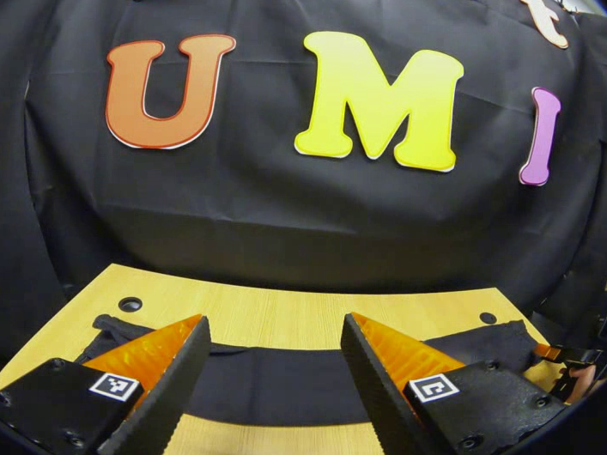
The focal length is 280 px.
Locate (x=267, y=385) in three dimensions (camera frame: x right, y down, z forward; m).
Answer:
(-0.049, 0.274, 0.351)

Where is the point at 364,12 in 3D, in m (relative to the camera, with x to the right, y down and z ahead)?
(0.142, -0.503, 0.394)

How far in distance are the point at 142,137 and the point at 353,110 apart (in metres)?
0.444

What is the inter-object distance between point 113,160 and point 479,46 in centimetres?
91.9

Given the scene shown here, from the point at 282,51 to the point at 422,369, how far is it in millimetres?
575

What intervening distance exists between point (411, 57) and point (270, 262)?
0.598 m

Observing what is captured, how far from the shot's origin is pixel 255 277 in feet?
2.053

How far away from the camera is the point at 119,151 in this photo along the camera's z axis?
48.8 centimetres

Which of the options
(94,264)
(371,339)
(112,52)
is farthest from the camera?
(94,264)

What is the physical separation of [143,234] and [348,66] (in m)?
0.611

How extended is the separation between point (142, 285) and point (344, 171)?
537mm

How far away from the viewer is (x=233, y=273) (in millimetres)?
618

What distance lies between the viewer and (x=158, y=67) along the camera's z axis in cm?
42.9

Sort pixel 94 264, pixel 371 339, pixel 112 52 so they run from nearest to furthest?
1. pixel 371 339
2. pixel 112 52
3. pixel 94 264

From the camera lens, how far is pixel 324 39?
0.420m

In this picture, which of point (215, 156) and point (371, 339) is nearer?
point (371, 339)

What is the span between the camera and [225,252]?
591 mm

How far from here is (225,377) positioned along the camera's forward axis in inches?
13.91

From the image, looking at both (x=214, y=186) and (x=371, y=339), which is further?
(x=214, y=186)

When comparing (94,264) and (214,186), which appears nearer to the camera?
(214,186)

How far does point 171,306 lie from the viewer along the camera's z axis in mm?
504

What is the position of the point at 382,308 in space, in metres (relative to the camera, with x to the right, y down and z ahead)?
(0.186, 0.216, 0.599)

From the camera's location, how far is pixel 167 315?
474 mm
